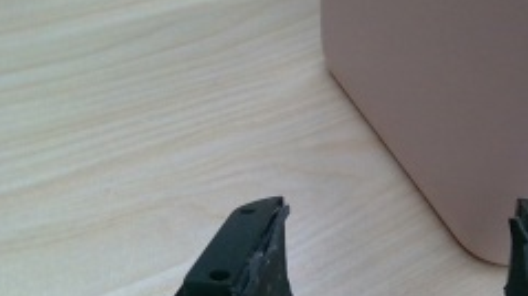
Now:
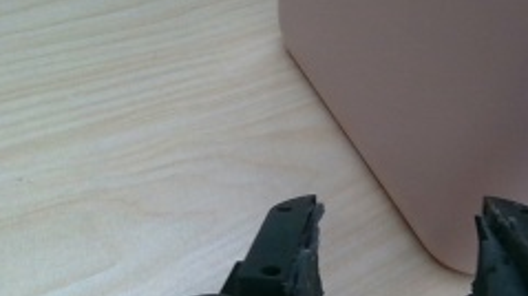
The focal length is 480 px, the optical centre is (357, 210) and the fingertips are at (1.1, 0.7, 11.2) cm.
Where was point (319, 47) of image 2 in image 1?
[358, 67]
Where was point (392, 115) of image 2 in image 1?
[425, 122]
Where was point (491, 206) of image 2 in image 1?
[527, 209]
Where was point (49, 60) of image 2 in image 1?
[127, 90]
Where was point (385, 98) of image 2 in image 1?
[418, 107]
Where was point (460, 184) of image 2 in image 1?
[487, 184]
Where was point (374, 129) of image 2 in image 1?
[410, 136]
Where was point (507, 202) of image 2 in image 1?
out of view
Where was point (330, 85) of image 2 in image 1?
[369, 99]
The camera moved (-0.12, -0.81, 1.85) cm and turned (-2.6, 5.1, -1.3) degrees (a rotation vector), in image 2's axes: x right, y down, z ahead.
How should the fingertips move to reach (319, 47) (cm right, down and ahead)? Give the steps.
Match in image 1: (358, 67)
Lens distortion: small
With the camera's turn undone = (358, 67) rotated by (2.6, -5.1, 1.3) degrees = (318, 42)
Shift in y = 42 - 47 = -5 px, too small to triangulate
Estimated depth ≈ 17.8 cm
Right of the camera = (x - centre x) × depth / focal length = (319 - 357) × 17.8 / 480 = -1.4 cm
Down from the camera = (y - centre y) × depth / focal length = (47 - 210) × 17.8 / 480 = -6.0 cm
From the fingertips = (right, down, depth) - fingertips = (-1.4, -6.0, 17.8) - (1.1, 0.7, 11.2) = (-2.5, -6.7, 6.6) cm
Would the fingertips close on that exact spot? no
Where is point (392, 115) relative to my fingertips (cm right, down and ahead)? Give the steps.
Match in image 1: (425, 122)
Lens distortion: small
With the camera's turn undone = (425, 122) rotated by (2.6, -5.1, 1.3) degrees = (384, 101)
Shift in y = 101 - 115 = -14 px
Pixels from centre = 101 - 210 = -109 px
Depth = (focal length × move down - pixels from centre × move ahead) / shift = (480 × (-0.81) - (-109) × 1.85) / (-14) = (-388.8 - (-201.65)) / (-14) = -187.15 / (-14) = 13.4 cm
Right of the camera = (x - centre x) × depth / focal length = (392 - 357) × 13.4 / 480 = 1.0 cm
Down from the camera = (y - centre y) × depth / focal length = (115 - 210) × 13.4 / 480 = -2.7 cm
From the fingertips = (right, down, depth) - fingertips = (1.0, -2.7, 13.4) - (1.1, 0.7, 11.2) = (-0.1, -3.4, 2.2) cm
Would the fingertips close on that exact spot? no
